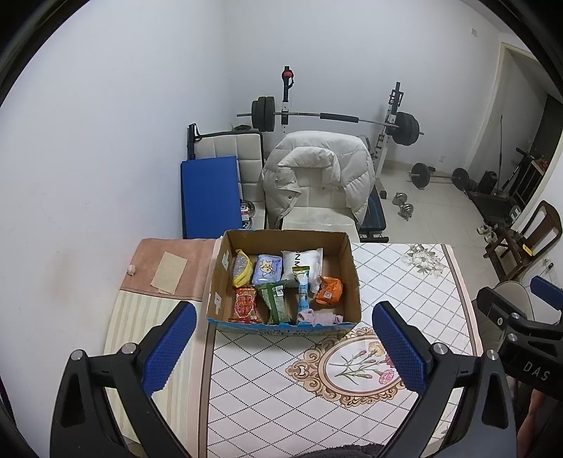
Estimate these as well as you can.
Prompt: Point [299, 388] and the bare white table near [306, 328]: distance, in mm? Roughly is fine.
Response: The camera can't see the bare white table from here.

Prompt: Which has more distance from the camera: point [363, 85] or the table near [267, 387]?
Response: I'd go with point [363, 85].

Prompt: How far back from the lens is point [131, 119], in mm? Roughly is fine.
Response: Depth: 502 millimetres.

Prompt: how far between the cardboard box near [346, 267] and point [269, 273]
[mm] Roughly is fine.
Response: Around 200 millimetres.

